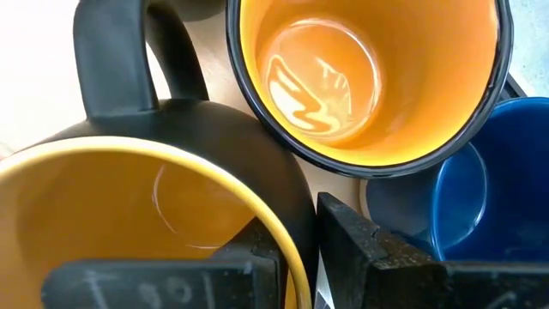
To reach the handle @ column 111, row 59, how far do I go left or right, up or down, forward or back?
[A] left by 54 millimetres, then up by 54 millimetres, then back by 20 millimetres
[B] right by 54 millimetres, then up by 54 millimetres, then back by 20 millimetres
[C] left by 54 millimetres, then down by 54 millimetres, then back by 20 millimetres
[D] right by 54 millimetres, then down by 54 millimetres, then back by 20 millimetres
Answer:
A
If the end effector travels 120 millimetres straight along where it's pointed, does it stop short of the dark blue mug @ column 480, row 197?
[A] Yes
[B] No
Answer:
B
left/right distance from the fingertips to the dark blue mug @ column 480, row 197
[A] left by 139 millimetres
[B] right by 139 millimetres
Answer:
B
